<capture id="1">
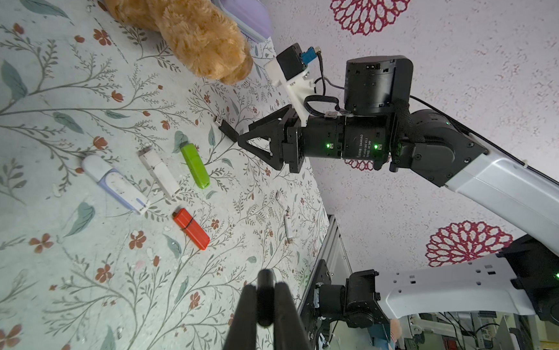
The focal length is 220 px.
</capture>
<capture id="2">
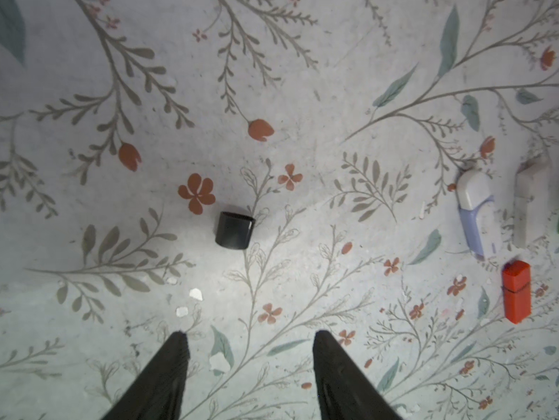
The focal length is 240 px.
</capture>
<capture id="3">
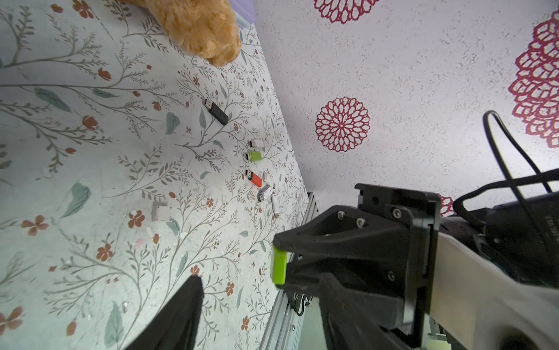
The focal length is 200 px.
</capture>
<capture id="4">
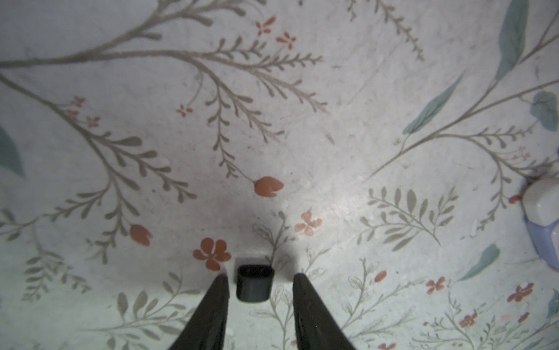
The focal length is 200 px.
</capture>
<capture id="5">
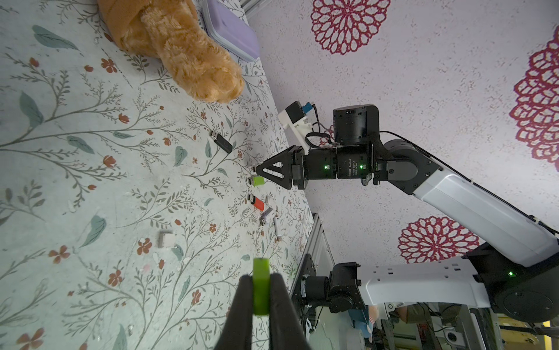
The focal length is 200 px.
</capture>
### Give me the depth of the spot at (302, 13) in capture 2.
105 millimetres.

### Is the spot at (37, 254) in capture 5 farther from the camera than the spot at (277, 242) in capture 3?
Yes.

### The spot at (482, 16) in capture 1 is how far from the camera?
518 millimetres.

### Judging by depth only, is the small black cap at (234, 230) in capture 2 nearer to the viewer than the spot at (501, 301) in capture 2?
Yes.

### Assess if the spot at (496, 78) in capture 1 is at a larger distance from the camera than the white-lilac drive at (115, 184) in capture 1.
Yes.

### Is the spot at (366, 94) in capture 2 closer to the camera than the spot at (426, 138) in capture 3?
Yes.

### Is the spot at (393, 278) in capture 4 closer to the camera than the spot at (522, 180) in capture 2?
Yes.

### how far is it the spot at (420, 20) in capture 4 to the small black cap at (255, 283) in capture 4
117 millimetres.

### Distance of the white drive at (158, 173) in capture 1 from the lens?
245 millimetres.

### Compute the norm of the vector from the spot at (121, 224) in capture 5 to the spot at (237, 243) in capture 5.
190 millimetres.

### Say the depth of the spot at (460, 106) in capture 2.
149 millimetres.

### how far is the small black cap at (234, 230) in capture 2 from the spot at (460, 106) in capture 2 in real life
145 millimetres.

